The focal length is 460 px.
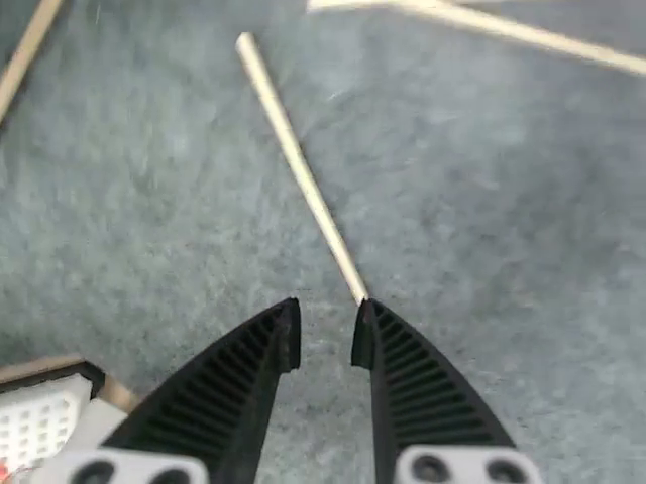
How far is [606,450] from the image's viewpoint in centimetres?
29.5

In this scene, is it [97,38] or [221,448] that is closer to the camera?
[221,448]

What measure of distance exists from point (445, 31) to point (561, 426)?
242mm

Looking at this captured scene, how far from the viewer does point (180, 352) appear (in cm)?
24.7

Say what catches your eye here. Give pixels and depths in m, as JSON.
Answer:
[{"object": "stray chopstick", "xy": [298, 166], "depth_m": 0.218}]

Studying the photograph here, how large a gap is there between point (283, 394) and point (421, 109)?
17.1cm

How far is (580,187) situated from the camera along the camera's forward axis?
23.4 centimetres

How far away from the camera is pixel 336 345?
0.830 feet

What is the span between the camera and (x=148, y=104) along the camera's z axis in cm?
20.7

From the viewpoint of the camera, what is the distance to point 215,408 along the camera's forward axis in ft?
0.29

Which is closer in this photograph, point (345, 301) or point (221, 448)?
point (221, 448)

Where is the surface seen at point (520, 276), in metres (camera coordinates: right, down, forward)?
(0.110, 0.019, 0.248)

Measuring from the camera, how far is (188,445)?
8.1 centimetres

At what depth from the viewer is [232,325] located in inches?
9.66

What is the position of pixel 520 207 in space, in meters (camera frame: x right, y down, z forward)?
(0.104, -0.018, 0.235)

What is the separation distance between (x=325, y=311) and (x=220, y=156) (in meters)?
0.10

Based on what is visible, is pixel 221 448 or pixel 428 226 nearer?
pixel 221 448
